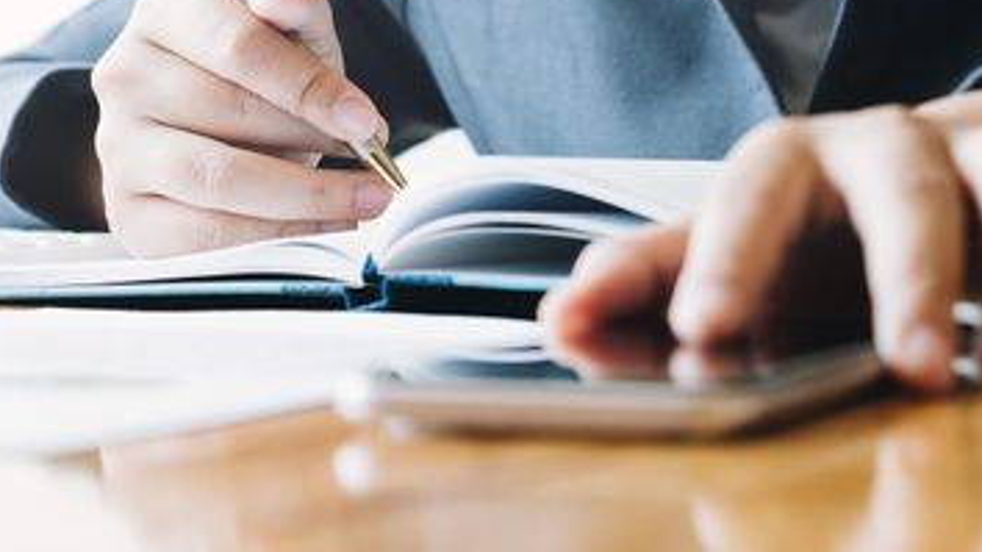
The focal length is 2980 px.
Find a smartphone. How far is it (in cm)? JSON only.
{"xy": [614, 389], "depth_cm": 76.2}
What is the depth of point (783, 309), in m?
0.858
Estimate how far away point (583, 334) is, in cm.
81.2
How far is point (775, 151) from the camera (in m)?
0.823
